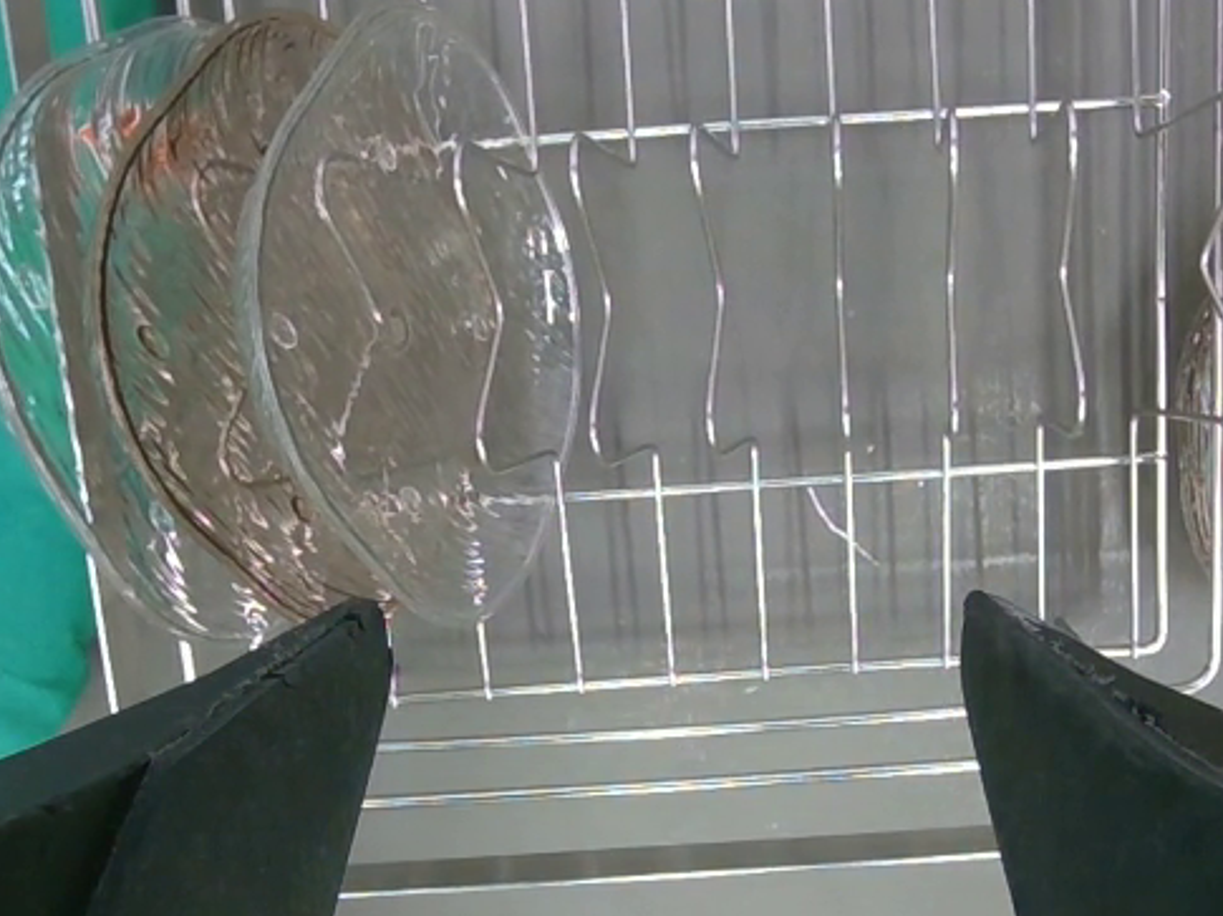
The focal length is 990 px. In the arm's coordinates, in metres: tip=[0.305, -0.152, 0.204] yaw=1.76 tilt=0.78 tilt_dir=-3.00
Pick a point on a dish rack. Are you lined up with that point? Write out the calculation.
Dish rack: pixel (911, 165)
Going straight down, the gripper lands at: (655, 502)
Error right in the picture ~ 0.084 m
Error up in the picture ~ 0.110 m
Picture right, in the arm's axes = (cos(yaw), sin(yaw)) = (cos(1.76), sin(1.76)) = (-0.188, 0.982)
Picture up, in the arm's axes = (-sin(yaw), cos(yaw)) = (-0.982, -0.188)
Move = error right * picture right + error up * picture up = 0.084 * (-0.188, 0.982) + 0.110 * (-0.982, -0.188) = (-0.124, 0.062) m
New position = tip + move = (0.305, -0.152) + (-0.124, 0.062) = (0.181, -0.090) m
Length of the move = sqrt((-0.124)**2 + 0.062**2) = 0.139 m
Lined up (within 0.02 m)? 0.139 >= 0.02, so no
